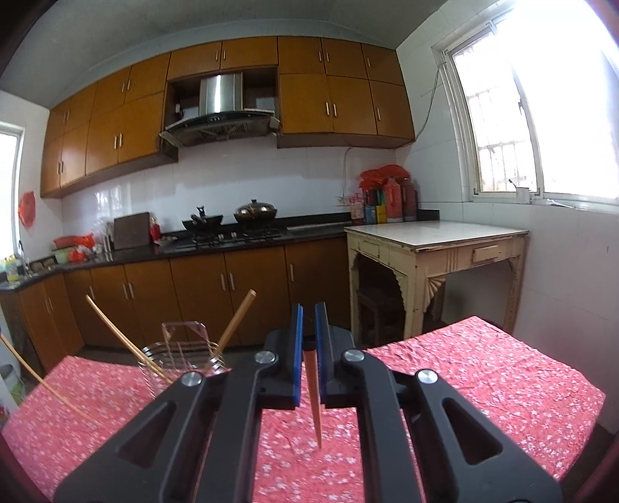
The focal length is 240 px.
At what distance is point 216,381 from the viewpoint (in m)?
0.07

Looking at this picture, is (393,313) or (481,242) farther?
(393,313)

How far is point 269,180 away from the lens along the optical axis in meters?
1.87

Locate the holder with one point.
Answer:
(181, 348)

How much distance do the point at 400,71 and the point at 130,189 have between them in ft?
8.62

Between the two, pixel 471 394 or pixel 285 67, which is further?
pixel 285 67

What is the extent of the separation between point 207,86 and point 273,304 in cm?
167.5

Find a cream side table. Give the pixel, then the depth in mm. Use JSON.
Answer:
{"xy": [437, 247], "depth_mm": 709}

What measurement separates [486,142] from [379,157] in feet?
3.37

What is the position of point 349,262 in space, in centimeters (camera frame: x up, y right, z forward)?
(-6.1, 24.9, 144.5)

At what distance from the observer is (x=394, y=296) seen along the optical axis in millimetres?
1177

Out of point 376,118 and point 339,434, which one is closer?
point 339,434

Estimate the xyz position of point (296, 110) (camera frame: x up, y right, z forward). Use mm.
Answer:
(1002, -89, 1465)

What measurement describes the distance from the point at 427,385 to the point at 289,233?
1557 mm

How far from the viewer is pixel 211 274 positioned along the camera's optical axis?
1366mm

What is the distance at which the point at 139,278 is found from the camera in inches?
49.92

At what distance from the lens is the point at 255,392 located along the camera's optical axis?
62 mm

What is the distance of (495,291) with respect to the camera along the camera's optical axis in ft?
3.64

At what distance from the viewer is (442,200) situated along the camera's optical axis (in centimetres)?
152.5
